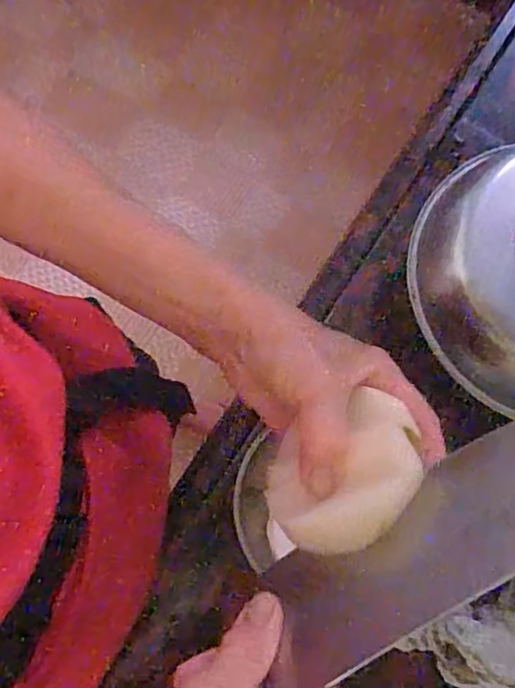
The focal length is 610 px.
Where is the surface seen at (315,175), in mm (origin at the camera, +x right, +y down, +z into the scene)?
(49, -142, 532)

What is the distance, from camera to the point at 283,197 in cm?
52.9

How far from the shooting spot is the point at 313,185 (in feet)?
1.737

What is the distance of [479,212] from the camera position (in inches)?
16.14

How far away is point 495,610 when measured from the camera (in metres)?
0.408

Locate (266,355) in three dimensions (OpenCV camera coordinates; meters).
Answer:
(0.004, 0.006, 0.292)

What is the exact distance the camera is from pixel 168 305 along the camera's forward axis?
316 millimetres

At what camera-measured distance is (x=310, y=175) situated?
0.531m

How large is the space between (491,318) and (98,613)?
11.23 inches

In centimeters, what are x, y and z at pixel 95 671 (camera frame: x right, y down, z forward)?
(-8.0, 16.2, 29.5)

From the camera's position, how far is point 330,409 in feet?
0.903

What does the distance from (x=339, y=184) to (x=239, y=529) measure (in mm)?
320

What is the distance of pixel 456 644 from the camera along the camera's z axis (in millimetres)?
409

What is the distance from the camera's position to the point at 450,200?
43.3cm

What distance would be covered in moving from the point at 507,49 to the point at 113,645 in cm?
54.4
